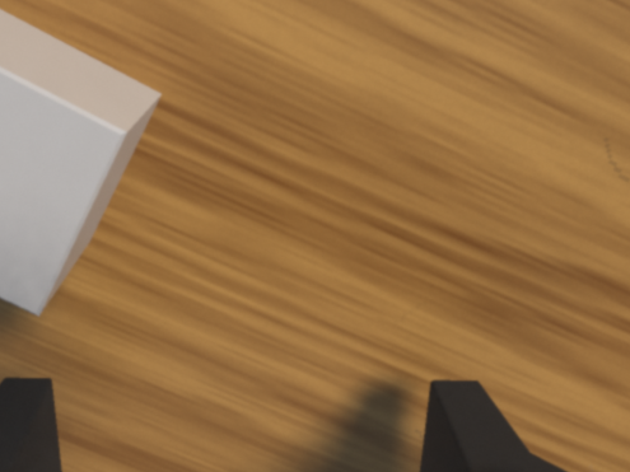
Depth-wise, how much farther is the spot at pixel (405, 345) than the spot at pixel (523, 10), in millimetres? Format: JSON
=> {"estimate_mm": 20}
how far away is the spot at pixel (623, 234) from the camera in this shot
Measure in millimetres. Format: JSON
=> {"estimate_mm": 127}
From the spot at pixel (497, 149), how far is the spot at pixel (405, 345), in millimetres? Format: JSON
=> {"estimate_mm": 39}
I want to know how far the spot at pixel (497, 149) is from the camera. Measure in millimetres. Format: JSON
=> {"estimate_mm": 120}
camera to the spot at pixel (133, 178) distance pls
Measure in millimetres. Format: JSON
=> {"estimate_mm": 118}
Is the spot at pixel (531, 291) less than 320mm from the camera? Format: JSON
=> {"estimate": true}
